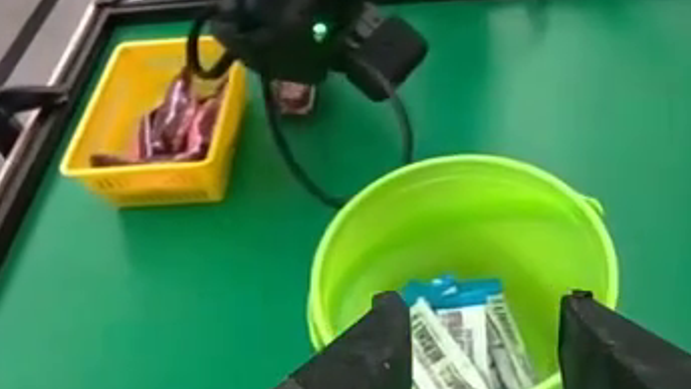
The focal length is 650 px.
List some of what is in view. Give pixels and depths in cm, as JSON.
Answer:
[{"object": "lime-green bucket", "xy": [458, 313], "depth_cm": 37.1}]

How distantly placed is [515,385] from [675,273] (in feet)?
0.477

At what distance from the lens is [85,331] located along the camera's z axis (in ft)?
1.527

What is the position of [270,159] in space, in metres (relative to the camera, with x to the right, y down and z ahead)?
(-0.059, -0.028, 0.544)

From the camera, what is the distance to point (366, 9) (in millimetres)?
480

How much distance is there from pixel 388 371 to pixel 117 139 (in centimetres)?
51.1

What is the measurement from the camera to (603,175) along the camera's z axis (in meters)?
0.473

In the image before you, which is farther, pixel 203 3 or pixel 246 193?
pixel 203 3

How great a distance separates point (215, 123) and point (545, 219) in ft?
0.974

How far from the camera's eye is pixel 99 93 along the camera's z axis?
0.546 m

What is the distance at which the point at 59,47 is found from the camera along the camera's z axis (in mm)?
2299

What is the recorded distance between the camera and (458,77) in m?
0.571

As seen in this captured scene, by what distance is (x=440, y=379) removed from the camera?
0.355 metres

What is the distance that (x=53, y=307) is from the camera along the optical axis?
1.590ft

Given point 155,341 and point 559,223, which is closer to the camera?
point 559,223

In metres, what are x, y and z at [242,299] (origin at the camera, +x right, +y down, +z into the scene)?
(-0.069, 0.073, 0.459)

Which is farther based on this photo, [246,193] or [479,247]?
[246,193]

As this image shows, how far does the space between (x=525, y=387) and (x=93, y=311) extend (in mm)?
302
